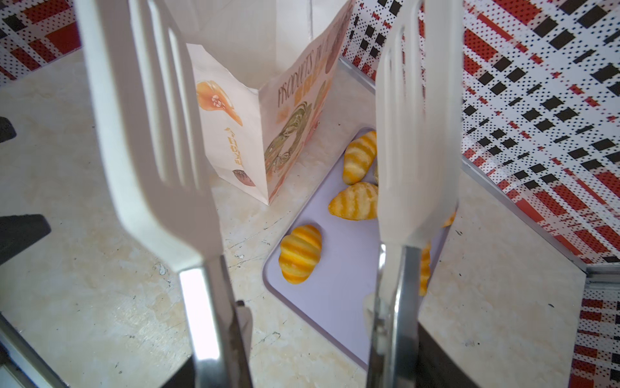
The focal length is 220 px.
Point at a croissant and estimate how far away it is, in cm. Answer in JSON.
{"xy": [354, 204], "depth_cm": 39.1}
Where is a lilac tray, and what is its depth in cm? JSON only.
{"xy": [325, 299], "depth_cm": 36.9}
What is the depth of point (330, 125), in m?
0.483
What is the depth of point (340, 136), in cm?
47.9
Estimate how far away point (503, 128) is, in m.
0.471
